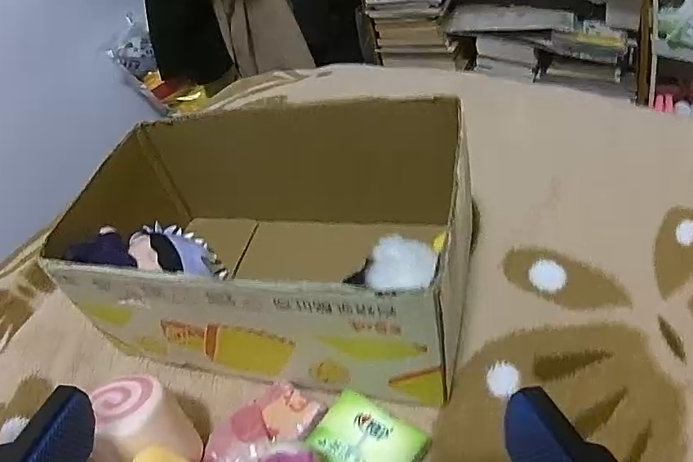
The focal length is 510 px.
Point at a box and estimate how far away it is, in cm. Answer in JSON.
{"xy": [294, 190], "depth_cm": 37.8}
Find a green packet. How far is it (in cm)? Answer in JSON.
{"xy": [366, 448], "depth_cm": 23.6}
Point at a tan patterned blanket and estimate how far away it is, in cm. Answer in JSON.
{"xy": [634, 290], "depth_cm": 27.8}
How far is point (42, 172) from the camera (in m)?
1.229
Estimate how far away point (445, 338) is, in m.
0.220
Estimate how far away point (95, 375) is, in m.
0.356
